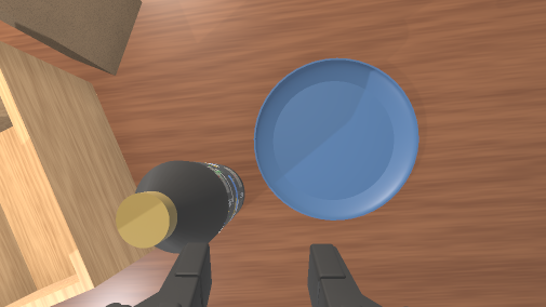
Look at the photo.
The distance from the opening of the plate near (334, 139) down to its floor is 11 mm.
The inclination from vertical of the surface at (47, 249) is 90°.
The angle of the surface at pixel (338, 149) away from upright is 90°.
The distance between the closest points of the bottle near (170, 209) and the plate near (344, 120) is 24 mm.
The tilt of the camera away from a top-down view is 3°.
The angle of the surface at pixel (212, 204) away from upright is 29°.
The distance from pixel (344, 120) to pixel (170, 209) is 240 mm.
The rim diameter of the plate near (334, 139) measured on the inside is 171 mm.
